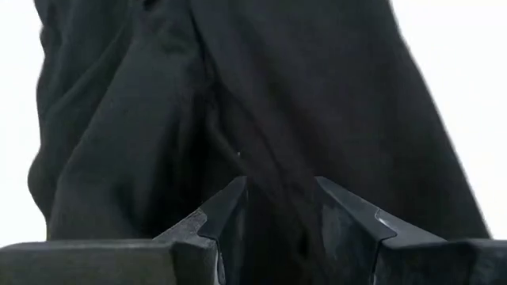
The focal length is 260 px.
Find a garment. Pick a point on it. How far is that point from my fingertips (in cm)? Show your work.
Where the fingertips would meet: pixel (279, 190), depth: about 11.0 cm
Garment: pixel (201, 92), depth: about 16.3 cm
Ahead = object depth - fingertip depth = 16.3 - 11.0 = 5.3 cm
Right of the fingertips: about -4.5 cm
Down from the fingertips: about -5.3 cm
Distance = sqrt(ahead^2 + right^2 + down^2) = sqrt(5.3^2 + (-4.5)^2 + (-5.3)^2) = 8.7 cm
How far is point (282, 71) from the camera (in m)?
0.161
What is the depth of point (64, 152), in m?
0.167
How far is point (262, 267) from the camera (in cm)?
14.3
